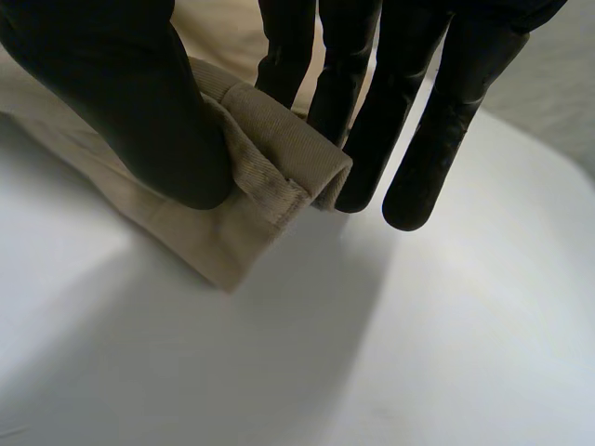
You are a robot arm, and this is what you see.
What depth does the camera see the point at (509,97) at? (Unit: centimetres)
62.1 cm.
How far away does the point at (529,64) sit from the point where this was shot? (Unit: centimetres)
58.9 cm.
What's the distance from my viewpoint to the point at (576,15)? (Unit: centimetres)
54.0 cm.
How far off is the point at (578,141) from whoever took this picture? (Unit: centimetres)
61.2 cm.
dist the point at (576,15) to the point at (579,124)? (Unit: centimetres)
16.8 cm.
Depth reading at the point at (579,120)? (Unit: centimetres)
59.8 cm.
